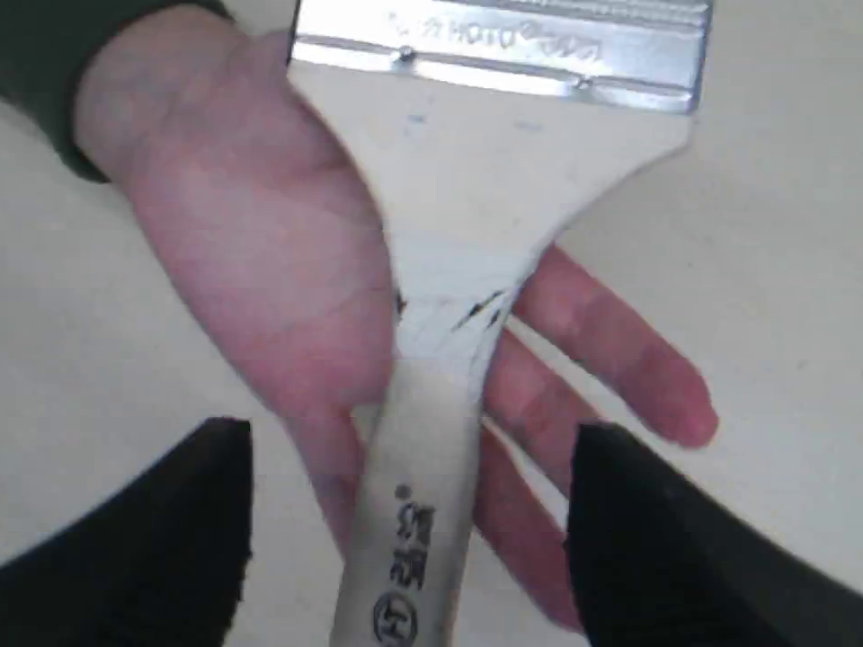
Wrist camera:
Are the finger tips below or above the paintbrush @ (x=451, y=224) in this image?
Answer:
The finger tips appear below the paintbrush @ (x=451, y=224) in the image.
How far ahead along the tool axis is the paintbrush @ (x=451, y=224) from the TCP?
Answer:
Roughly 3.6 cm ahead of the tips.
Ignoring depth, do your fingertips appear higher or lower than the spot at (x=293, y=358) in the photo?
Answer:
The fingertips are lower in the photo.
